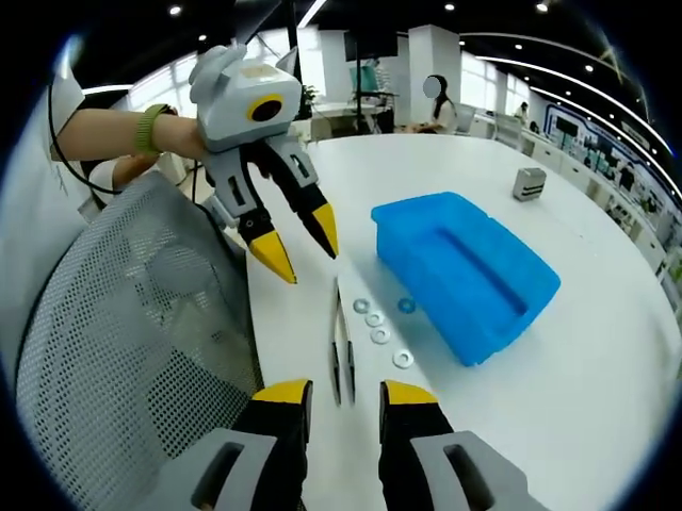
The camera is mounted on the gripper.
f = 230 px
(1) distance camera the spot at pixel (x=478, y=244)
(Unit: cm) Answer in a sentence.
Solution: The spot at pixel (x=478, y=244) sits about 21.7 centimetres away.
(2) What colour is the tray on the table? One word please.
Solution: Blue
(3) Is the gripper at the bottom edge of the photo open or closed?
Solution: It's open, with a gap between its two fingers.
(4) please estimate depth for the tweezers near (x=348, y=349)
(Unit: cm) Answer in a sentence.
Solution: Its depth is about 16.4 centimetres.
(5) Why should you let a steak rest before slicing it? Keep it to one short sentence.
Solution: Resting helps the meat hold on to its juices when you cut it.
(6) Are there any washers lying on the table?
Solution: Yes, several small ones.
